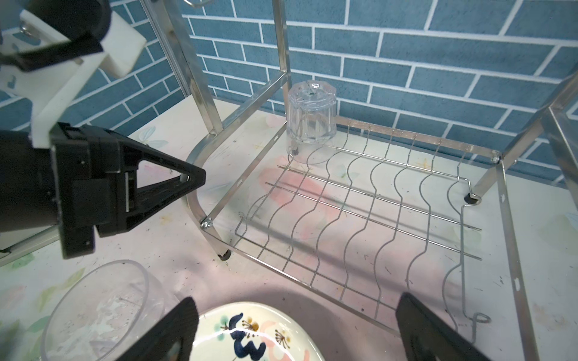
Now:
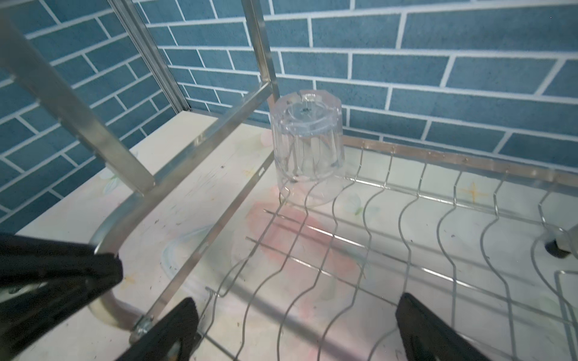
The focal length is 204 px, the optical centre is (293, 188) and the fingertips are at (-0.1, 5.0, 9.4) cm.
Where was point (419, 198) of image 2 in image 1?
[383, 162]
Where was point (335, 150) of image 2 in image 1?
[330, 124]
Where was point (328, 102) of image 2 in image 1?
[327, 90]
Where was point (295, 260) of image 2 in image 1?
[295, 206]
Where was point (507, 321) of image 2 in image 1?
[426, 237]
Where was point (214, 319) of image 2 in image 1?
[238, 242]
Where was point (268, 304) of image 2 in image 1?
[278, 232]
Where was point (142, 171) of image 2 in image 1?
[216, 120]
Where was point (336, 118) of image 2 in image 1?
[333, 100]
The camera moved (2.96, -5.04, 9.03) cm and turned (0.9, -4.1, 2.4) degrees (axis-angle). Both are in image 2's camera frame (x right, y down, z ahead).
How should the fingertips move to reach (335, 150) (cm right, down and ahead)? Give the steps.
In image 1: (330, 124)
Lens distortion: small, but non-square pixels can throw off triangulation
Estimated depth ≈ 20.6 cm
Right of the camera ≈ 4.2 cm
Down from the camera ≈ -3.6 cm
From the fingertips = (right, down, depth) - fingertips = (4.2, -3.6, 20.6) - (-0.1, 5.0, 9.4) = (4.3, -8.6, 11.2) cm
Between the fingers? no
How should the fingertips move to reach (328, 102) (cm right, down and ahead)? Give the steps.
In image 1: (327, 90)
Lens distortion: small, but non-square pixels can throw off triangulation
Estimated depth ≈ 19.1 cm
Right of the camera ≈ 3.2 cm
Down from the camera ≈ -7.6 cm
From the fingertips = (right, down, depth) - fingertips = (3.2, -7.6, 19.1) - (-0.1, 5.0, 9.4) = (3.3, -12.6, 9.7) cm
Between the fingers? no
